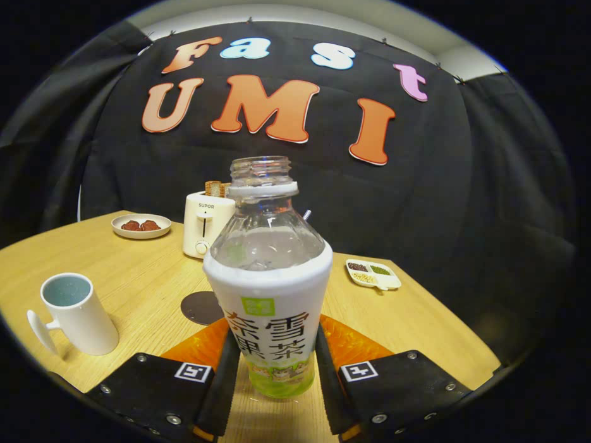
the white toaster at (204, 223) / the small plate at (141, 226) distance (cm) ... 23.6
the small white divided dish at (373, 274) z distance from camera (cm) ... 47.8
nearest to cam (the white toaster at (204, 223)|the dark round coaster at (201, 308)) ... dark round coaster
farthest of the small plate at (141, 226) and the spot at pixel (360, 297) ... small plate at (141, 226)
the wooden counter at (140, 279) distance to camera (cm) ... 27.8
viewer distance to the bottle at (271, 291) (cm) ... 7.2
